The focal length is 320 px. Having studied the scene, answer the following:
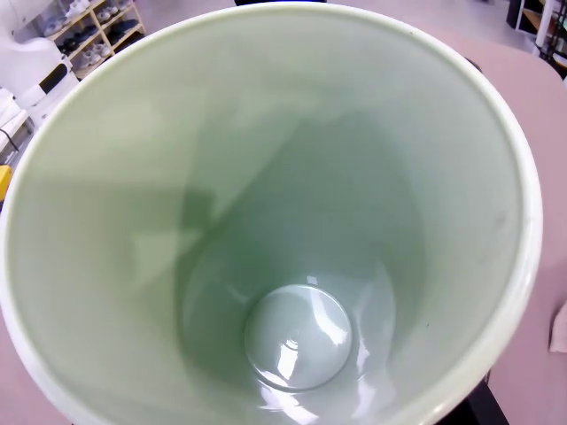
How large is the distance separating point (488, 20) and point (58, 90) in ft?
9.70

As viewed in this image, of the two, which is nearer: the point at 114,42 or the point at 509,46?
the point at 509,46

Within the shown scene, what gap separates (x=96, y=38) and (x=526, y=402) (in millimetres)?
3260

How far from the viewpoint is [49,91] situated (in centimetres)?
38.5

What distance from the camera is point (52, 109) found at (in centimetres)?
40.8

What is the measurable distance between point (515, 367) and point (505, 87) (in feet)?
0.91

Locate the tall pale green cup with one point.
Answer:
(291, 221)

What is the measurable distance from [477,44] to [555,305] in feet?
1.07

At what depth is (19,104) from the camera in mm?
374

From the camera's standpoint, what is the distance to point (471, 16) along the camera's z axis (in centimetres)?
199.5

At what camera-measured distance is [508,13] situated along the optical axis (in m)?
1.85

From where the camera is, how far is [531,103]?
9.91 inches

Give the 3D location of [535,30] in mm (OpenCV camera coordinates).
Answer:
(1991, -1521, 1685)

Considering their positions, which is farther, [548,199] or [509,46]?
[509,46]

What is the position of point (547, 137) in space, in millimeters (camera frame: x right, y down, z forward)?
(246, -78, 226)

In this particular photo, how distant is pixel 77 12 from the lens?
1.84 m

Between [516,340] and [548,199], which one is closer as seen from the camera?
[516,340]

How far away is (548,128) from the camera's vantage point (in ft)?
0.76
